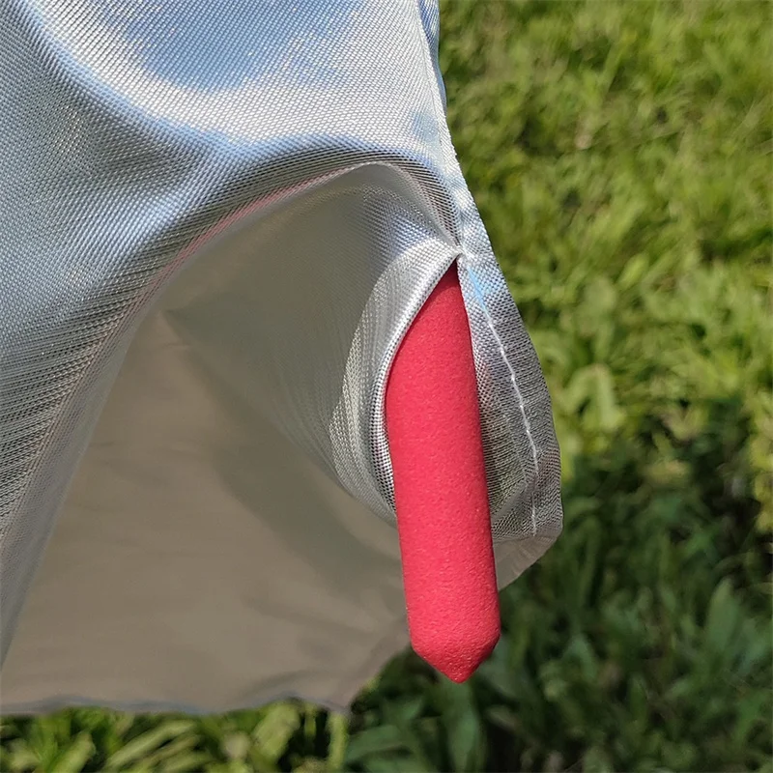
Input: Edge to edge, how wide is the red foam rod, in inches? Return JSON.
Output: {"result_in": 0.7}
Input: What's the distance from my viewpoint to the red foam rod, in inches? Return JSON.
Output: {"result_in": 10.8}
